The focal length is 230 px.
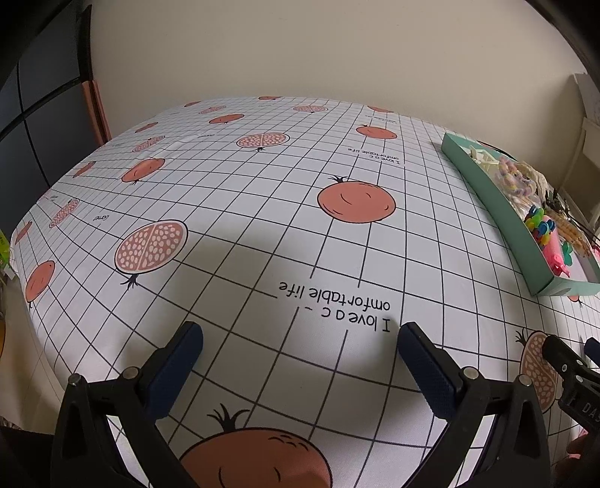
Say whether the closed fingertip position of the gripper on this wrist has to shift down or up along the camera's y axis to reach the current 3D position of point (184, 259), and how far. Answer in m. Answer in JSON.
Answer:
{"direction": "up", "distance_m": 0.034}

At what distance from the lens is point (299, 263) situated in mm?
147

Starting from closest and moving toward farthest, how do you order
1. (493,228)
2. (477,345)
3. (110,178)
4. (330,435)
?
(330,435) < (477,345) < (493,228) < (110,178)

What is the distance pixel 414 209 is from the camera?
0.611 ft

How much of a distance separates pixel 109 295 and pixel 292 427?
153 millimetres

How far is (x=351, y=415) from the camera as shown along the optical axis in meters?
0.088

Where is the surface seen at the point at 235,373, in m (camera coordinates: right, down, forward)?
(-0.032, 0.057, 0.102)

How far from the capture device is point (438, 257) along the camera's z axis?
150 millimetres

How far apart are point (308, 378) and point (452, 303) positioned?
0.337 feet

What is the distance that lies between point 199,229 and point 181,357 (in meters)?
0.111

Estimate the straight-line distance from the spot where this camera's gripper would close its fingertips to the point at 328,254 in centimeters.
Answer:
4.7

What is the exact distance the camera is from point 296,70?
18.34 inches

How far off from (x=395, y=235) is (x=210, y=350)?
0.483 feet

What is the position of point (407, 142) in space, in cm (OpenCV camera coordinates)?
(17.1, -18.2, 30.2)

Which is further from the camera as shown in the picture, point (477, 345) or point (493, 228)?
point (493, 228)

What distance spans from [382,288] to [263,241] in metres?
0.086

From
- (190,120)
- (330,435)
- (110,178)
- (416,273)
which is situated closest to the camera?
(330,435)

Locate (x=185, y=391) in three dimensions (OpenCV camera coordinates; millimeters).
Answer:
(-58, 68, 93)

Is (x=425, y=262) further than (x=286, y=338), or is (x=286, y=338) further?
(x=425, y=262)

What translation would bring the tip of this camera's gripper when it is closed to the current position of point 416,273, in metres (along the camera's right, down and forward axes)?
(0.080, -0.025, 0.010)

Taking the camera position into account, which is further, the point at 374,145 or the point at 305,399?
the point at 374,145

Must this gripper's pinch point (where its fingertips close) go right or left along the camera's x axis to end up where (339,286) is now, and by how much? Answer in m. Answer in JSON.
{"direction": "right", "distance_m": 0.025}

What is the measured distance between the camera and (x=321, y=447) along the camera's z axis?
78 mm

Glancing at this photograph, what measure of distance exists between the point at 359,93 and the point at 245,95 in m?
0.329

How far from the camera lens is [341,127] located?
32.9 cm

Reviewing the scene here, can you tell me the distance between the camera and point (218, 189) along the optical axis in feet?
0.675

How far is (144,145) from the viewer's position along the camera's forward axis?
33.5 cm
